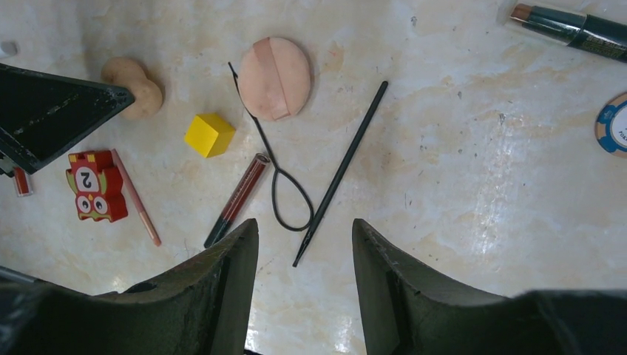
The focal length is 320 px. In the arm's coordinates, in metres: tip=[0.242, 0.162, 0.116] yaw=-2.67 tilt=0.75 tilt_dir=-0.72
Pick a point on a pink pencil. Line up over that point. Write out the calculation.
Pink pencil: at (137, 203)
Spot straight below the gripper: (352, 182)
Offset right in the picture ≈ -0.215 m
Offset up in the picture ≈ -0.035 m
Picture right, in the arm's axes = (cos(yaw), sin(yaw)) = (cos(-2.67), sin(-2.67)) = (-0.891, -0.454)
Picture up, in the arm's axes = (-sin(yaw), cos(yaw)) = (0.454, -0.891)
Move = offset right × picture right + offset up × picture up = -0.215 × (-0.891, -0.454) + (-0.035) × (0.454, -0.891) = (0.176, 0.129) m
New position = tip + move = (0.242, 0.162) + (0.176, 0.129) = (0.418, 0.291) m
Distance to move = √(0.176² + 0.129²) = 0.218 m
Lined up before moving (within 0.02 m)? 0.218 ≥ 0.02, so no
